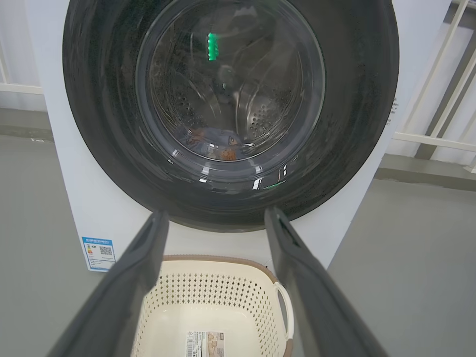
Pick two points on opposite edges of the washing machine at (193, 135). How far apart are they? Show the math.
Physical size: about 58.7 cm
Edges: (53, 135), (391, 135)
Size in pixels = 391 - 53 = 338 px
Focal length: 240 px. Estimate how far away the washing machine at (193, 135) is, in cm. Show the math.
Distance = focal length * physical size / size in pixels = 240 * 58.7 / 338 = 41.7 cm
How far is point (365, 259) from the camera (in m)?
0.74
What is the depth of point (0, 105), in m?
1.06
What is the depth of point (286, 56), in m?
0.37
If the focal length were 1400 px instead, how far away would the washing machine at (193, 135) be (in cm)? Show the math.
Distance = focal length * physical size / size in pixels = 1400 * 58.7 / 338 = 243.1 cm
